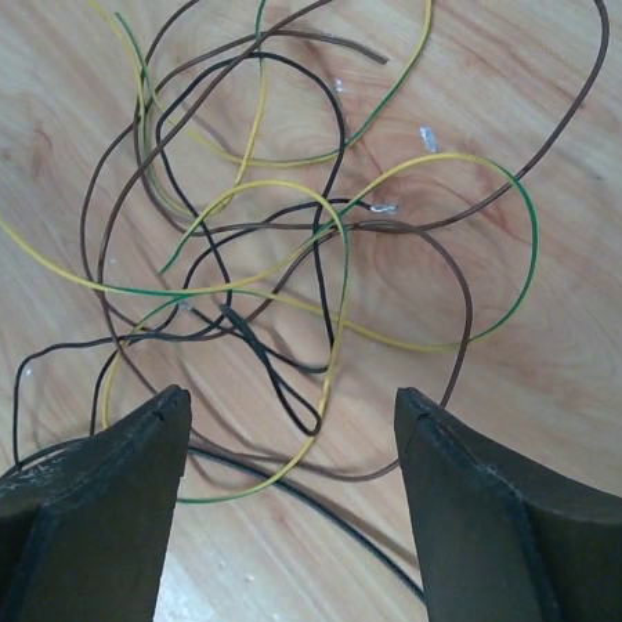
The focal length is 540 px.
TCP lateral offset to the small white scrap at (429, 138): 53 millimetres to the right
the small white scrap at (429, 138) forward offset from the fingertips along the approach axis: 87 millimetres
